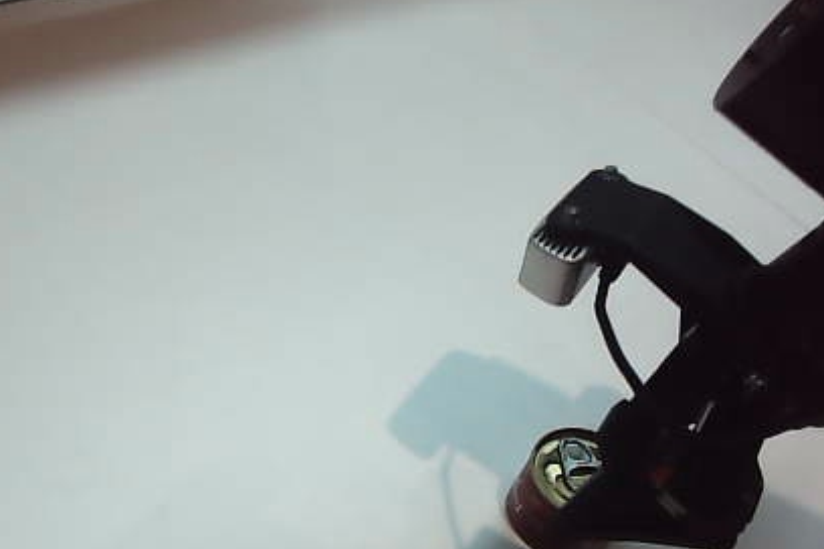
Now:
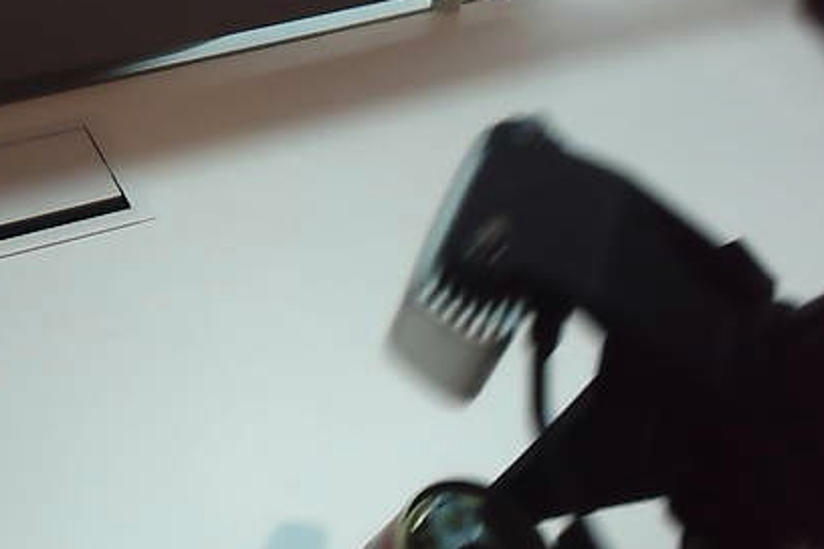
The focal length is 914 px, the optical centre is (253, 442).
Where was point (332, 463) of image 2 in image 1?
[120, 424]
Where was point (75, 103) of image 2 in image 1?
out of view
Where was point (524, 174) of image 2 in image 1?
moved
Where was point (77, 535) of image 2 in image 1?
out of view
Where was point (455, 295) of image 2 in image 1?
moved
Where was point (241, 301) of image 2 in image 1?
[17, 263]
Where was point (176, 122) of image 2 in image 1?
out of view
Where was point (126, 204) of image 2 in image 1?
out of view
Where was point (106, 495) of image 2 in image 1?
out of view
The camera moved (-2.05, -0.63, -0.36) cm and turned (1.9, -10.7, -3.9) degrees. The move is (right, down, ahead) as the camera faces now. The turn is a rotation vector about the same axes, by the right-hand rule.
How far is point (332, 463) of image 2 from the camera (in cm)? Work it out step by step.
Match in image 1: (120, 424)
Lens distortion: small
Corrected for the turn = (120, 424) rotated by (-1.9, 10.7, 3.9) degrees = (292, 451)
Parallax in x = 292 − 332 = -40 px
Pixels from centre = 292 − 253 = 39 px
Depth = (focal length × move right − pixels from centre × move ahead) / parallax = (914 × (-2.05) − 39 × (-0.36)) / (-40) = (-1873.7 − (-14.04)) / (-40) = -1859.66 / (-40) = 46.5 cm
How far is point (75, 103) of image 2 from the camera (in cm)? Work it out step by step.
Match in image 1: out of view, so can't triangulate
Depth by eye ≈ 65.5 cm
